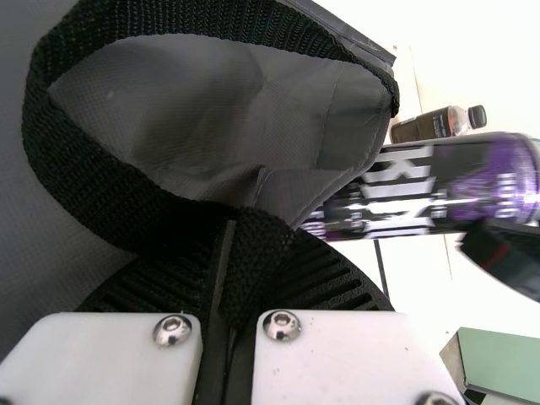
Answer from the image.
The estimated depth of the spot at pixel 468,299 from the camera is 31 inches.
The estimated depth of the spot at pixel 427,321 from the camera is 27 inches.
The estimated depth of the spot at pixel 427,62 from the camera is 31 inches.
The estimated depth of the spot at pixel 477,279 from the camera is 30 inches.
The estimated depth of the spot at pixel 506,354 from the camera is 87 inches.
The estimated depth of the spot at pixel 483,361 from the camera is 91 inches.
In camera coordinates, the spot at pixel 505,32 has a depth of 26 inches.
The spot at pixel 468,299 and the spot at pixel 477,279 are 2 inches apart.
